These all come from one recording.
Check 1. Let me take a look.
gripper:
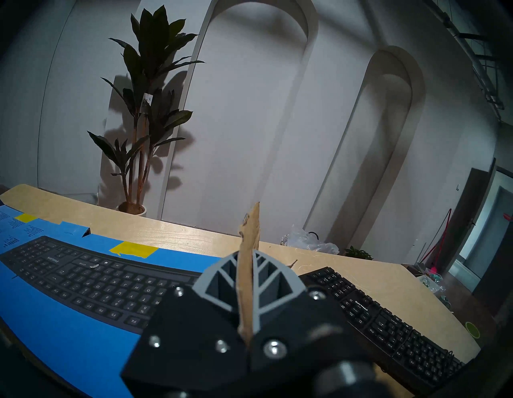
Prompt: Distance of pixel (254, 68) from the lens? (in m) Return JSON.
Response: {"answer_m": 1.47}

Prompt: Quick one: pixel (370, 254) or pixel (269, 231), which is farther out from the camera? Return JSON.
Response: {"answer": "pixel (370, 254)"}

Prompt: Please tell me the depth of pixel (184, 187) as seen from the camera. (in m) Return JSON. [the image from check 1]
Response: {"answer_m": 1.74}

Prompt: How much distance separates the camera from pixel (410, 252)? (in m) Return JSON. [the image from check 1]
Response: {"answer_m": 2.61}

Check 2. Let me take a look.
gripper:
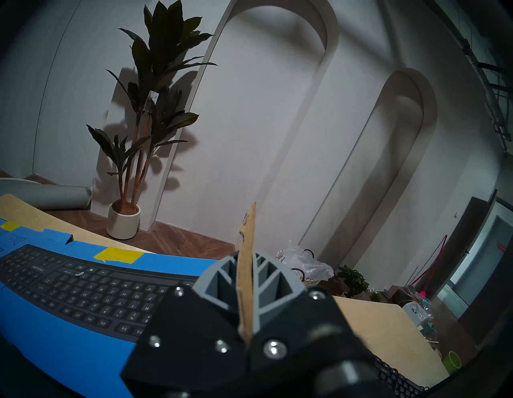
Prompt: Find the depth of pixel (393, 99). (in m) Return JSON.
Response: {"answer_m": 1.62}

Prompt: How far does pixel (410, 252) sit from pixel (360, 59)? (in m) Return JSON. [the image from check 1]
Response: {"answer_m": 2.75}

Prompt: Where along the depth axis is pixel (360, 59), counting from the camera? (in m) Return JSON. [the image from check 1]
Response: {"answer_m": 1.38}

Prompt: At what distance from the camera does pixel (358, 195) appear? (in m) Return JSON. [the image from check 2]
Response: {"answer_m": 1.95}

